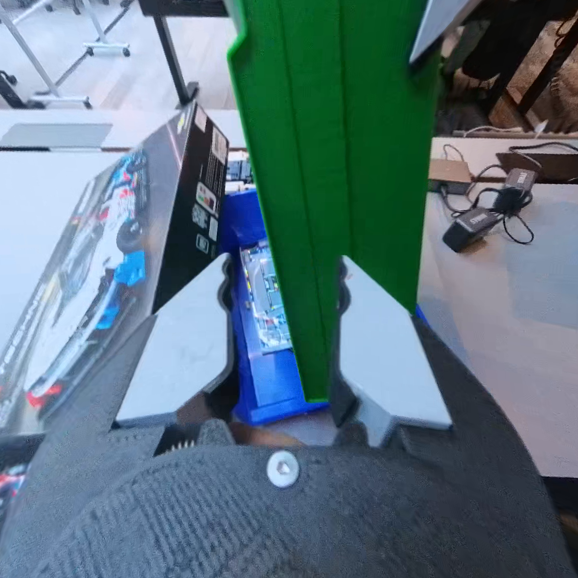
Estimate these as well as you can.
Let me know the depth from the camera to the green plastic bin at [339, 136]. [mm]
140 mm.
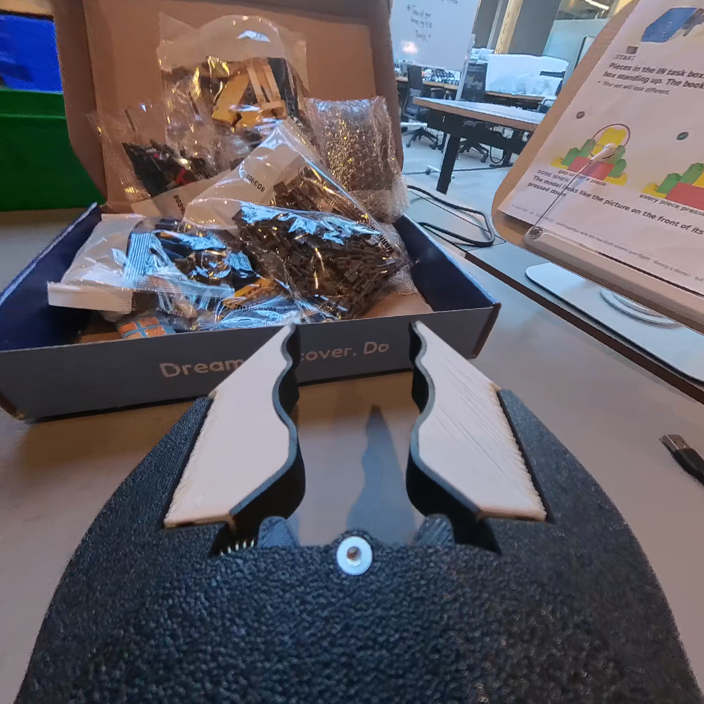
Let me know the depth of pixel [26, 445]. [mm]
187 mm.
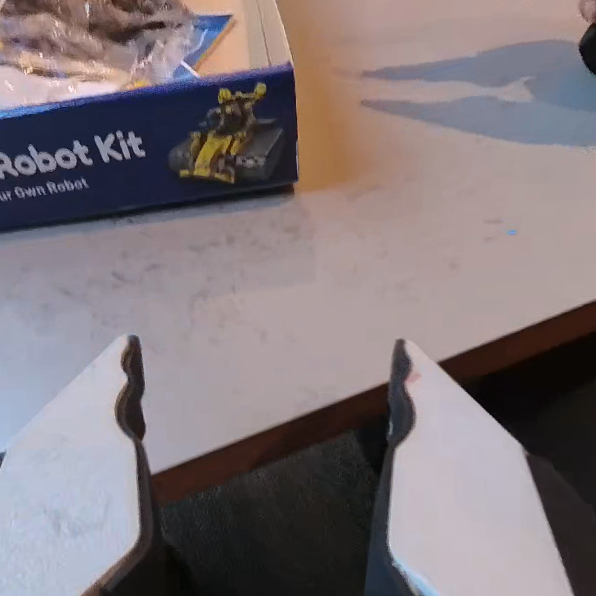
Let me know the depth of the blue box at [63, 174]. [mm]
247 mm.
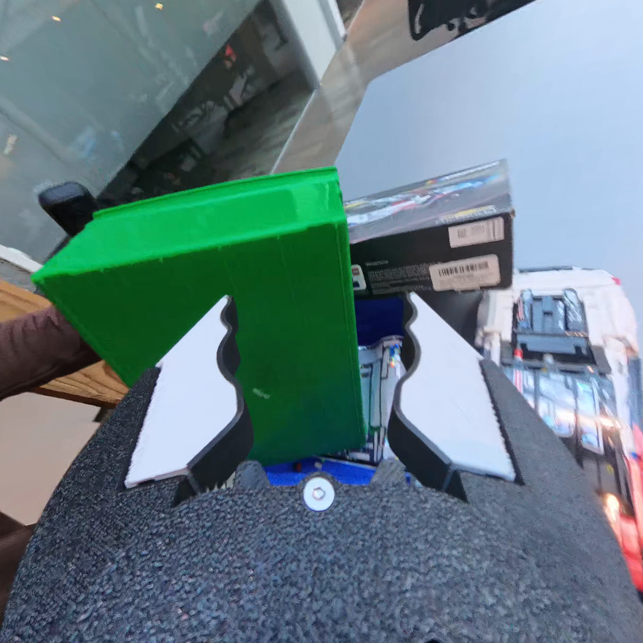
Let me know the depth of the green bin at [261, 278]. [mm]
159 mm.
